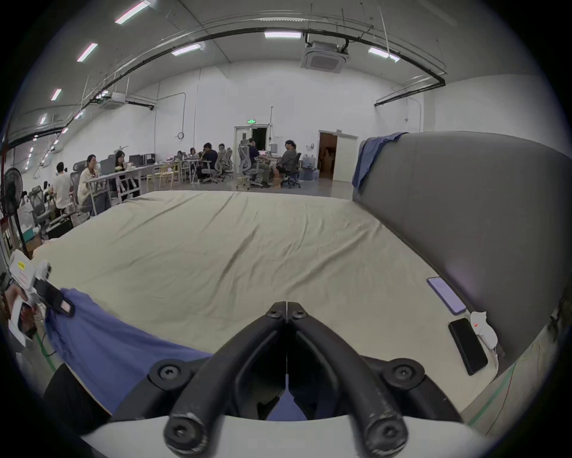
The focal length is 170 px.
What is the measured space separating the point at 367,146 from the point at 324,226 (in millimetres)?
713

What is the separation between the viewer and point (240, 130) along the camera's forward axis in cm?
617.9

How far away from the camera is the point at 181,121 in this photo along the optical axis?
5.79 meters

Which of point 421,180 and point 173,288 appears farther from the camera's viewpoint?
point 421,180

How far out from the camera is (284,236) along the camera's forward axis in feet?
2.15

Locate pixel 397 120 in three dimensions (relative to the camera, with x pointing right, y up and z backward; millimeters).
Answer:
(5178, 5057, -5650)

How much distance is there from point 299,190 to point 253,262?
4022 millimetres

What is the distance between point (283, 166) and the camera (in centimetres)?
417.8

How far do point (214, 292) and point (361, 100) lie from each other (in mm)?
8405

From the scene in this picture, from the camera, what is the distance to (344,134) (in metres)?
6.17

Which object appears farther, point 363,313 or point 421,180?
point 421,180

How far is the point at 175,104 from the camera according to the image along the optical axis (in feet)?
17.67

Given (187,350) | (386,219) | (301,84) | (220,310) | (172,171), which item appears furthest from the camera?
(301,84)

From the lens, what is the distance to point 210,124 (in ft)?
19.59

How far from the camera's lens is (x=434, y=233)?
460 millimetres

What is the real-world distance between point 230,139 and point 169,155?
3.23 m

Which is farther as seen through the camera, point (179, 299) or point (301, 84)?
point (301, 84)

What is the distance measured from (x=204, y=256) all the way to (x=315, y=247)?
1.226 ft

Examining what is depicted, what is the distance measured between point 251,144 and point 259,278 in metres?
3.98

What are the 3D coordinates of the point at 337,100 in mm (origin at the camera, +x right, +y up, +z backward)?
(2144, 5391, -5553)

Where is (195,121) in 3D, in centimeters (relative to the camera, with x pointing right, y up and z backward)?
(-402.1, 477.9, -586.4)

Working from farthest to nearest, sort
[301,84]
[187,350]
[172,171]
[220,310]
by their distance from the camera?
1. [301,84]
2. [172,171]
3. [220,310]
4. [187,350]

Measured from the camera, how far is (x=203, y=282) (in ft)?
1.26
